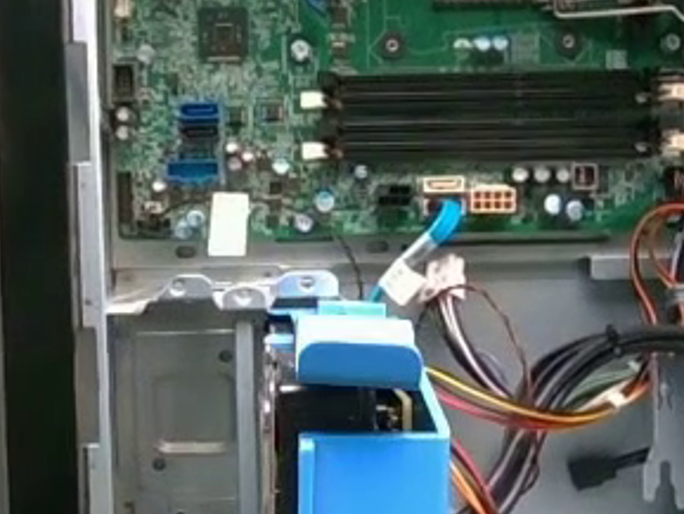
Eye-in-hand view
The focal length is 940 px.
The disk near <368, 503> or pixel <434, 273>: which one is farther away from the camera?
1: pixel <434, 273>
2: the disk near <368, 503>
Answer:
1
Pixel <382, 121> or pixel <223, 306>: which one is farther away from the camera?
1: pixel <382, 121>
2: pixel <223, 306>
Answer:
1
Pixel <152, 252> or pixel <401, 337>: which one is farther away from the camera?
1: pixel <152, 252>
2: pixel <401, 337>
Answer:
1
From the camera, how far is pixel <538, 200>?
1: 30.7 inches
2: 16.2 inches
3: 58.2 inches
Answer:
2
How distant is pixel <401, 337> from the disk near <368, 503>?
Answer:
0.9 inches
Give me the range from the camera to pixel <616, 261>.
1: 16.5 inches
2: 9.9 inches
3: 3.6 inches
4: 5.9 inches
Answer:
1
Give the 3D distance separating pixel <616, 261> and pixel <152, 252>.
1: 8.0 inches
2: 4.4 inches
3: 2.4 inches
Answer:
1
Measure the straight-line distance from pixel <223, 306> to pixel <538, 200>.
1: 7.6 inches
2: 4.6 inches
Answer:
1
